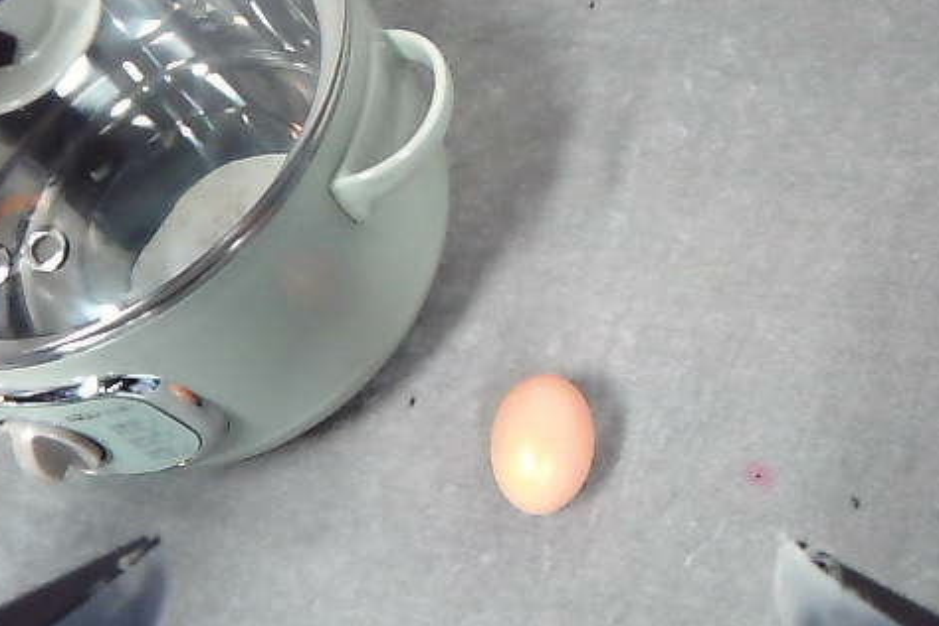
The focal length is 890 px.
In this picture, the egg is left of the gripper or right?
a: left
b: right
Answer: b
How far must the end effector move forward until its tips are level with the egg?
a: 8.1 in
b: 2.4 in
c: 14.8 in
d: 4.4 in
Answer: a
